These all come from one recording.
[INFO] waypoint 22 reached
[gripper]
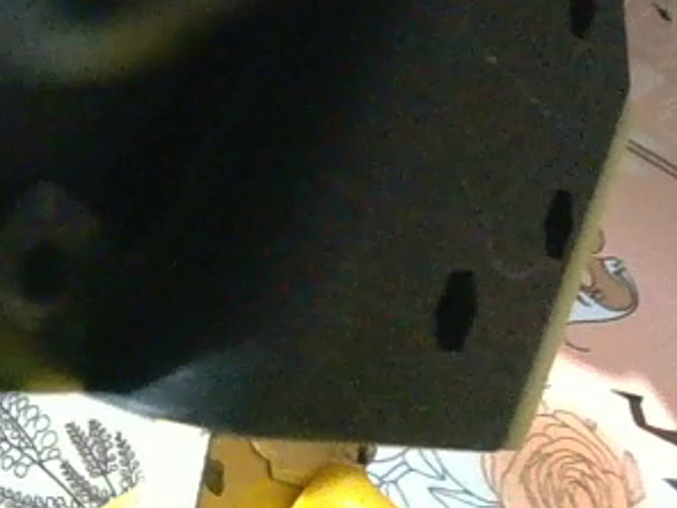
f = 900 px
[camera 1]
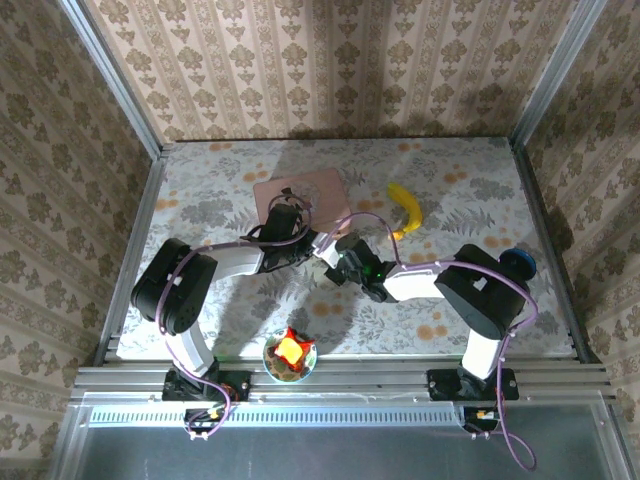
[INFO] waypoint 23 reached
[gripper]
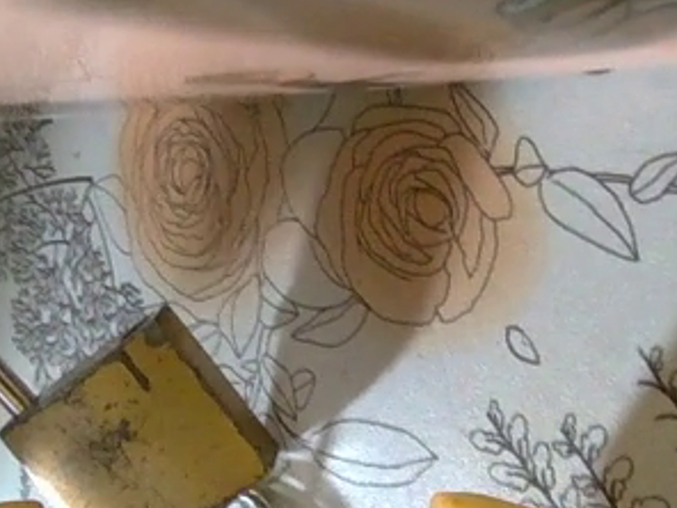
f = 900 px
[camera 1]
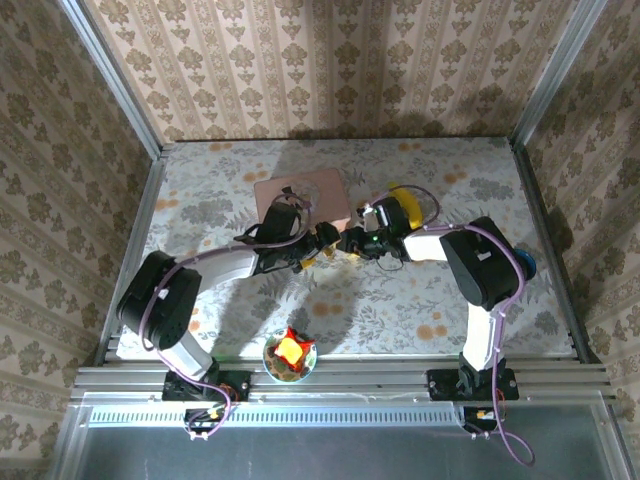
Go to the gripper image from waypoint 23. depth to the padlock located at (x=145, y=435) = 11.6 cm
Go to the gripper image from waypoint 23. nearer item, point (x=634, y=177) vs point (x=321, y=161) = point (x=634, y=177)
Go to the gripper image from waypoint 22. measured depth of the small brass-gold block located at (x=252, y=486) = 8.3 cm
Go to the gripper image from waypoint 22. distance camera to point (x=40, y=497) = 12.9 cm
